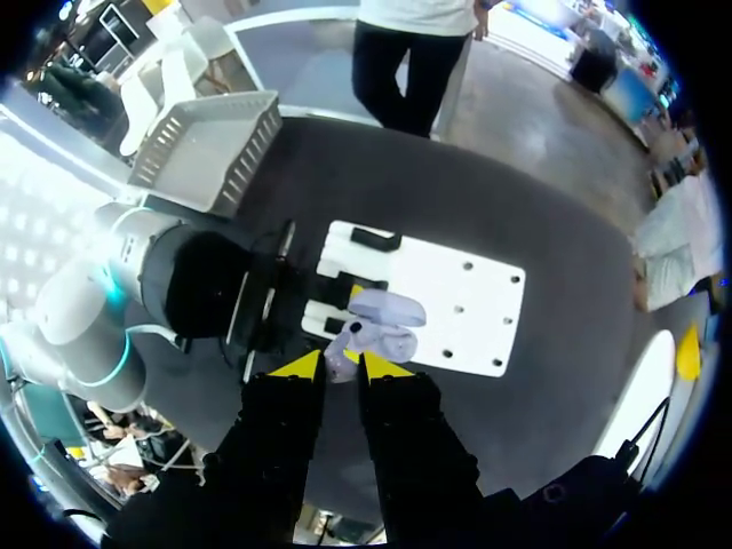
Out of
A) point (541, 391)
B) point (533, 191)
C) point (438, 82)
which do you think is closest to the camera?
point (541, 391)

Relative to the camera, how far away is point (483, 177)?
1.066 feet

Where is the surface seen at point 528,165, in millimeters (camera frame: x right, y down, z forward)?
(1022, -587, 1028)

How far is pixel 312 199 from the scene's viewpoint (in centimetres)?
34.9

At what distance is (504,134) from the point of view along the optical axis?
3.537ft

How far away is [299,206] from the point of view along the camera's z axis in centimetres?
34.9

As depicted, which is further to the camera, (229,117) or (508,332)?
(229,117)

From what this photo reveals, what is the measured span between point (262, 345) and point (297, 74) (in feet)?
5.593

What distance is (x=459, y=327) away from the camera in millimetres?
288

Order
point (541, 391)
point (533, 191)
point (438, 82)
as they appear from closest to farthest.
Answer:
point (541, 391)
point (533, 191)
point (438, 82)

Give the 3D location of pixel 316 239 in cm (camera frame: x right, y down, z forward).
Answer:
(-5.0, -3.8, 33.7)

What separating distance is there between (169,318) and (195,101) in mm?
520

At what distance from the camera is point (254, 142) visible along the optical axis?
0.329 metres

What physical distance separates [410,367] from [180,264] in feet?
0.937

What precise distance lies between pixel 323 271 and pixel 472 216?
229 mm

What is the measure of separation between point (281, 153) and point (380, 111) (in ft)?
2.117

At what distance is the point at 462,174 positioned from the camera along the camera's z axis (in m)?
0.330

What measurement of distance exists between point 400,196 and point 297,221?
15.4cm

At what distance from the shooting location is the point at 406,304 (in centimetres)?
13.7

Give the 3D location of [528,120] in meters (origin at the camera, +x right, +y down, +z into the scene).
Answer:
(1.187, -0.981, 1.068)

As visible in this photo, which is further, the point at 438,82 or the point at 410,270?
the point at 438,82

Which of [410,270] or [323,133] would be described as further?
[323,133]

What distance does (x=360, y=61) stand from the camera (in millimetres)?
577
